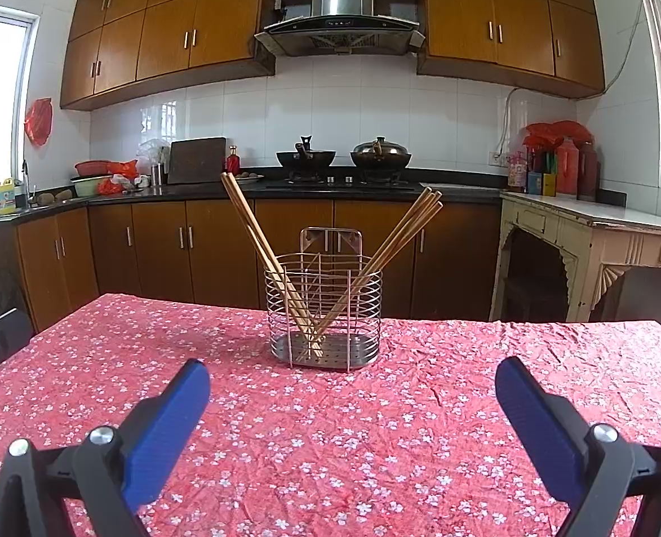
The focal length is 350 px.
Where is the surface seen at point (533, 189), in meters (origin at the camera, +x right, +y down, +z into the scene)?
(1.177, -0.462, 1.732)

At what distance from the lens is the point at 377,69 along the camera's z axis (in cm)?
183.7

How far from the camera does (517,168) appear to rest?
5.878ft

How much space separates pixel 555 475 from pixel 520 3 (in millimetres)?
2169

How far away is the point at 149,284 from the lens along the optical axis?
5.855 ft

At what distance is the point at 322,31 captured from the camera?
1464mm

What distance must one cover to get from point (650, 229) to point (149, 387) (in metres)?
1.14

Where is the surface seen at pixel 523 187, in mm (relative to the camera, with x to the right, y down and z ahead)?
(1146, -487, 1798)

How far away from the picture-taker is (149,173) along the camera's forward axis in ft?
6.90

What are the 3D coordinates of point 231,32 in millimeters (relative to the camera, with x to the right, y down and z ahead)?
(-567, -1286, 1524)

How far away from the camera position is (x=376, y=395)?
0.38 metres

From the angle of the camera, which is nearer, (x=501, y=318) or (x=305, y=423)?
(x=305, y=423)

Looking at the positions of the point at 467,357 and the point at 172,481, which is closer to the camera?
the point at 172,481

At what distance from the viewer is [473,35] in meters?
1.38

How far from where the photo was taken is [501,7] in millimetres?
1301

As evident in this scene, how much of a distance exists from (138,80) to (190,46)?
407 mm

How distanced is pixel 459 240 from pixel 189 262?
4.424ft

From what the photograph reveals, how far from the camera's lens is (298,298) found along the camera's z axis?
0.44 m

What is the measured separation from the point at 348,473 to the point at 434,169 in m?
1.97

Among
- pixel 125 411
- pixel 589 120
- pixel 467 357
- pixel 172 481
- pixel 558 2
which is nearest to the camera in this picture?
pixel 172 481

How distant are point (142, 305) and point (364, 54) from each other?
191.6 cm

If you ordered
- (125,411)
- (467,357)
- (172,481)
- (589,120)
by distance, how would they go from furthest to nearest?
(589,120)
(467,357)
(125,411)
(172,481)

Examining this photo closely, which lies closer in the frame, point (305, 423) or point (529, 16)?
point (305, 423)
